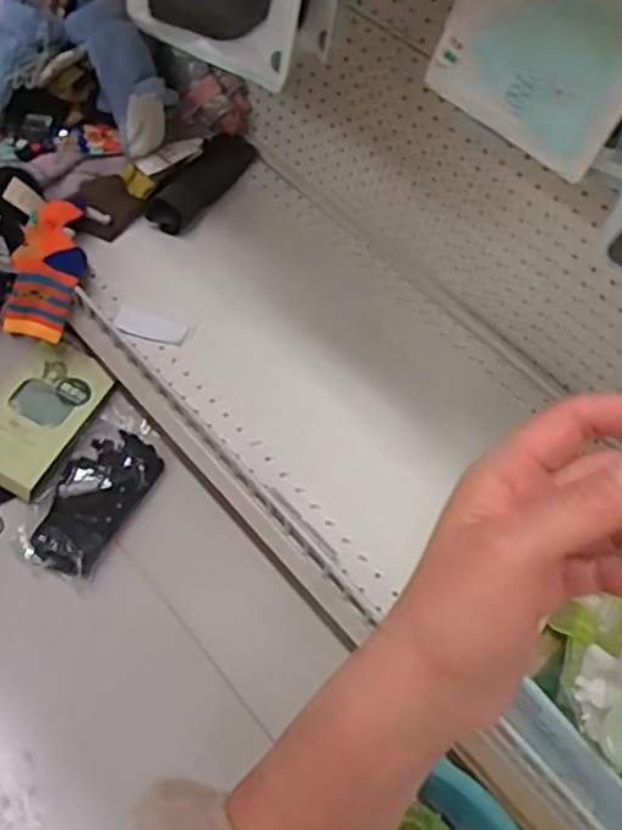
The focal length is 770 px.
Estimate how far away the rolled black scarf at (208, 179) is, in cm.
110.2
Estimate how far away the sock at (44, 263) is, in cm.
94.9
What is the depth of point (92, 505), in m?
0.94
